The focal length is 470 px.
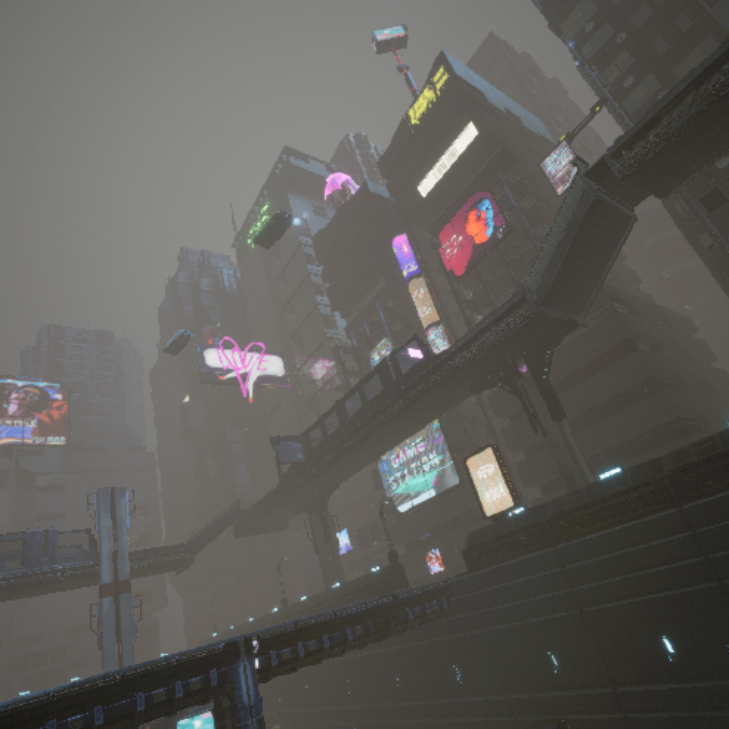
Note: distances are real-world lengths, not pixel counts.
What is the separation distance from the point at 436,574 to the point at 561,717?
2093 cm

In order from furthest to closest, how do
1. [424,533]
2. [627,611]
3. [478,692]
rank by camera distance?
[424,533]
[478,692]
[627,611]

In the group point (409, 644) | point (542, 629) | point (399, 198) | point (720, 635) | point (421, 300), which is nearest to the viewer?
point (720, 635)

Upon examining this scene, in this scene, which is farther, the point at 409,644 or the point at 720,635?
the point at 409,644

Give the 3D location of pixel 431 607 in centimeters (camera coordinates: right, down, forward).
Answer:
(376, 1357, 2561)

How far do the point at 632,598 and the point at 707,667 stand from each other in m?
3.17

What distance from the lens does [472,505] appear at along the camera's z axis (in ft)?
130

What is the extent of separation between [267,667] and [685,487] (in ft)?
61.8

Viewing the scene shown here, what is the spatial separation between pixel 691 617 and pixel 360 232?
47.3 meters

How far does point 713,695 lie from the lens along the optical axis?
1666cm

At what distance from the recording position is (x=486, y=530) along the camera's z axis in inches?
1032

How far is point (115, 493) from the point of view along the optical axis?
41.3 metres

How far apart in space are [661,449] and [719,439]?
37.4ft

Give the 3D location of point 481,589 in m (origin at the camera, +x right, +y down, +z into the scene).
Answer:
(6.46, 12.41, 25.28)

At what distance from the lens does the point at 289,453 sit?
133ft

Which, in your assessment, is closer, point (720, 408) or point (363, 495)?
point (720, 408)

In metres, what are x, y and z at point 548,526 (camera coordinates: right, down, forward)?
(9.09, 8.02, 22.88)

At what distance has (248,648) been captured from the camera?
19.4m

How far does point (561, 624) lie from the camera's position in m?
21.4

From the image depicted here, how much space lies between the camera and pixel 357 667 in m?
32.6

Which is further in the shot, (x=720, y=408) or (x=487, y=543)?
(x=720, y=408)

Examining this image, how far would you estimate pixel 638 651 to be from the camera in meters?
19.0

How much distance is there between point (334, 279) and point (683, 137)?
41682 millimetres
